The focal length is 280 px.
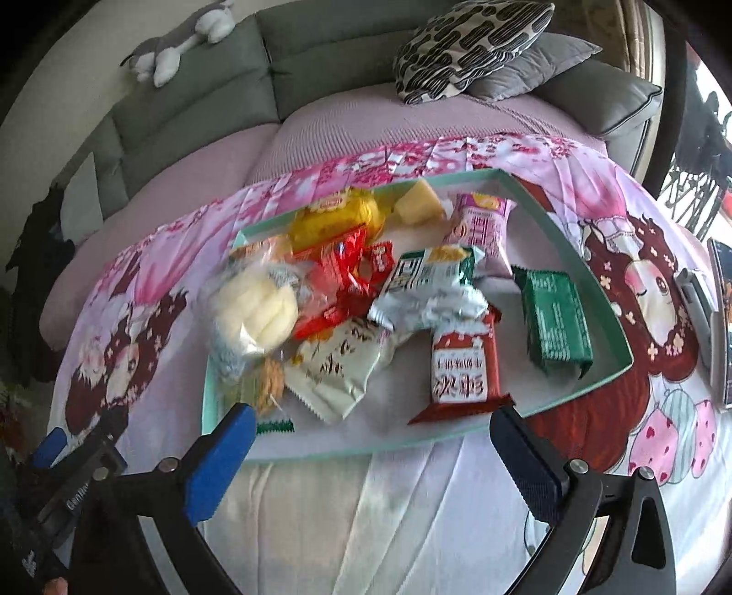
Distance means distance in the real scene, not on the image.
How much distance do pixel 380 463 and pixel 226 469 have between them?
103mm

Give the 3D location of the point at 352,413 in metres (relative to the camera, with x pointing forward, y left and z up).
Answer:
(0.174, 0.012, -0.058)

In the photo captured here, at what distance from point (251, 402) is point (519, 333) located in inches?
7.24

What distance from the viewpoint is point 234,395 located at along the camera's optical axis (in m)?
0.17

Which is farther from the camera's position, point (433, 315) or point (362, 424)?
point (362, 424)

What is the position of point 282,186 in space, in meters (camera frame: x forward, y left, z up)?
(0.361, 0.129, 0.200)

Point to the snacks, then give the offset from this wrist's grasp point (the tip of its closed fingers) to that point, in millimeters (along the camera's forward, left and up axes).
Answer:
(412, 293), offset (18, -21, 52)

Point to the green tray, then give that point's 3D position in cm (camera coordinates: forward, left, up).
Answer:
(609, 321), at (14.2, -16.4, 0.2)

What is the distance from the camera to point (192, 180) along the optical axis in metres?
0.53

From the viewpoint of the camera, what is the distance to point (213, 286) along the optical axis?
0.504 feet

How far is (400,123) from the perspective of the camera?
39.7 centimetres

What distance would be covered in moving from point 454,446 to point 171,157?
119.4 cm

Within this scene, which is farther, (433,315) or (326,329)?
(326,329)

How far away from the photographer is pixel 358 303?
18.1 centimetres

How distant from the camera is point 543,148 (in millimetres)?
297

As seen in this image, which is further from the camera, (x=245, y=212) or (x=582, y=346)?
(x=245, y=212)

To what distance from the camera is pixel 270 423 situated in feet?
0.54

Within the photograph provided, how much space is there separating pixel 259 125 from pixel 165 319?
2.694ft

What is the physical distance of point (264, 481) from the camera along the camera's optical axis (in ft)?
0.53
